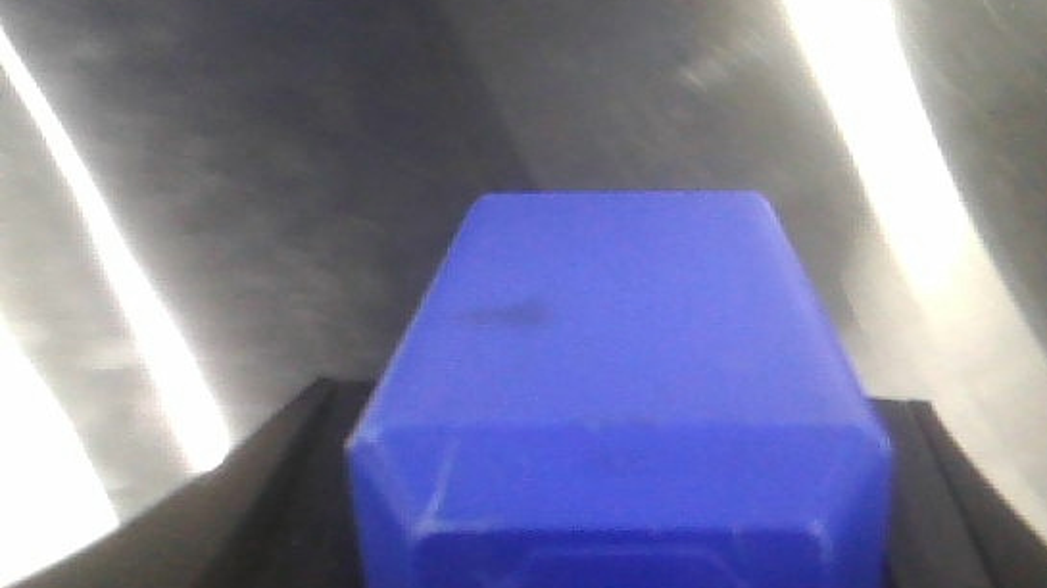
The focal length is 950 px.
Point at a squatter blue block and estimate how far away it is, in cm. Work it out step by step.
Pixel: (621, 462)
Edge pixels: (352, 473), (888, 473)
Size in pixels = 888 - 352 = 536 px
Actual size ≈ 4.2 cm
Depth = focal length · actual size / size in pixels = 950 · 4.2 / 536 = 7.4 cm
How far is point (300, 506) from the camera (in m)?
0.090
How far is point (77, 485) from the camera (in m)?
0.255
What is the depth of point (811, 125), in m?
0.284
